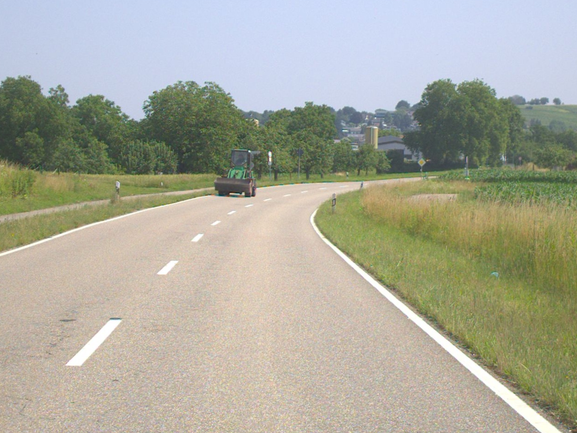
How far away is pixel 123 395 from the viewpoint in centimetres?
1101

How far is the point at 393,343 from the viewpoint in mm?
14784

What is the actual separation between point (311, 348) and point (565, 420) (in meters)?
4.37

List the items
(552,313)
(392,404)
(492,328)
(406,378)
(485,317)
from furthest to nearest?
1. (552,313)
2. (485,317)
3. (492,328)
4. (406,378)
5. (392,404)

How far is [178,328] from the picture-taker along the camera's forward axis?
15.8 m

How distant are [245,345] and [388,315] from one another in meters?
3.75

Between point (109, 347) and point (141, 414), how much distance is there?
3956mm

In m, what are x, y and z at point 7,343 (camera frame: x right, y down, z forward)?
(-2.50, 1.12, 14.15)

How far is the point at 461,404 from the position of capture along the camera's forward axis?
35.4 feet

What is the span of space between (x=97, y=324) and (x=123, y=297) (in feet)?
11.5

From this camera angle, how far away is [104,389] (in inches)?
446

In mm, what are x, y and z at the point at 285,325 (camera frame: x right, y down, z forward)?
(-29, 1120, 16418)

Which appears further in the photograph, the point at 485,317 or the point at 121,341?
the point at 485,317

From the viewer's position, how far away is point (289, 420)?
32.7 feet

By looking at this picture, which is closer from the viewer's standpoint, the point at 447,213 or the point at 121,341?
the point at 121,341

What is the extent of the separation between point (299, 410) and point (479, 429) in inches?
50.1

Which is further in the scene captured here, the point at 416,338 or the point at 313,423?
the point at 416,338

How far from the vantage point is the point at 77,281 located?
22.0 metres

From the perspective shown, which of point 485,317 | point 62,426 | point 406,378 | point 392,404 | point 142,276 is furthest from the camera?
point 142,276

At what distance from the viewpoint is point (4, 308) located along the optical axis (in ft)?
57.9

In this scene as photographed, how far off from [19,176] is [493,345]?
53481mm

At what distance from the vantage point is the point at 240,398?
10857 millimetres

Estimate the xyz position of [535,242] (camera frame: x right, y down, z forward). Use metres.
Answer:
(3.64, 0.39, 23.47)
